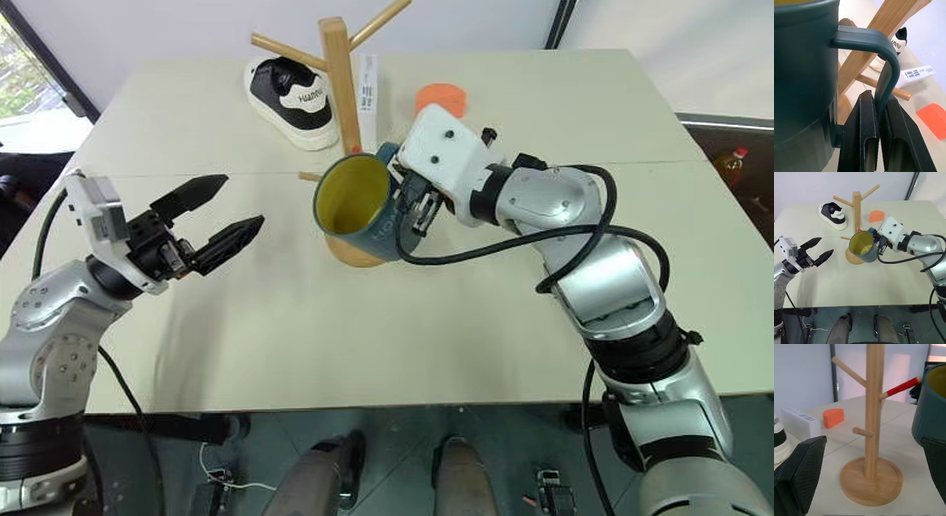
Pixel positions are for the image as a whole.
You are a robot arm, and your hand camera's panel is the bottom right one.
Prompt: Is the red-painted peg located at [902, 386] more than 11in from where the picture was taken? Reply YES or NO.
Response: NO.

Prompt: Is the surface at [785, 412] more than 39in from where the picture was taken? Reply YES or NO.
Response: NO.

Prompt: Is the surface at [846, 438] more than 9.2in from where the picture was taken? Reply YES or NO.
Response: YES.

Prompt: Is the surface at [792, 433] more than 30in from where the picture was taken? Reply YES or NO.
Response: NO.

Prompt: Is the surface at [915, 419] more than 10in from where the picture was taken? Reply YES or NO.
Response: NO.

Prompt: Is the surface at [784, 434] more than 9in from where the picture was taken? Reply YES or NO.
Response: YES.

